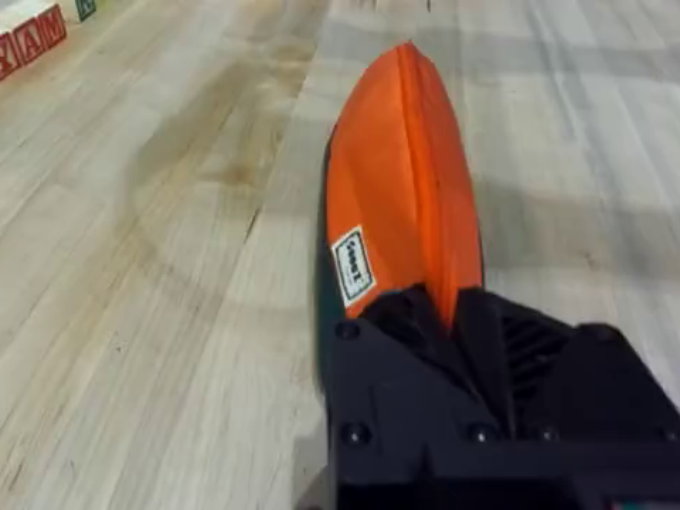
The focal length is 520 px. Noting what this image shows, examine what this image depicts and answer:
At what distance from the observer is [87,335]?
0.250 metres

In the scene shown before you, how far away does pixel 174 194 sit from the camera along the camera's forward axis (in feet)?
1.071

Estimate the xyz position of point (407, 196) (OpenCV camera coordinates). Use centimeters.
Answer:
(2.8, -2.5, 21.8)

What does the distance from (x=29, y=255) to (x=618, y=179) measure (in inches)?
15.68

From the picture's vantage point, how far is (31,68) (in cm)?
41.0

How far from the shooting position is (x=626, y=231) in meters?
0.351

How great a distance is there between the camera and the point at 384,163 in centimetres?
23.3

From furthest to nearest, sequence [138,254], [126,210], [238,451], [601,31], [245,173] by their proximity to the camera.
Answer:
[601,31], [245,173], [126,210], [138,254], [238,451]

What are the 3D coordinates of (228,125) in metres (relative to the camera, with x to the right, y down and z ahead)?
(-0.083, -0.097, 0.384)

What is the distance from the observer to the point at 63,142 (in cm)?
35.0

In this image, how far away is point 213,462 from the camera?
21.6cm

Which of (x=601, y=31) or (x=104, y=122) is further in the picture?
(x=601, y=31)

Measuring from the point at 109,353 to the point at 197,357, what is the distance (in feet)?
0.138

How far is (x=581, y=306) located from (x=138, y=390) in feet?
0.795

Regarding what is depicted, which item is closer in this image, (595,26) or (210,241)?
(210,241)

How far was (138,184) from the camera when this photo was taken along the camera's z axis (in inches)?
12.96

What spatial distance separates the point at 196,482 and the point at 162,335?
77 mm

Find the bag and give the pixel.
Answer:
(401, 170)
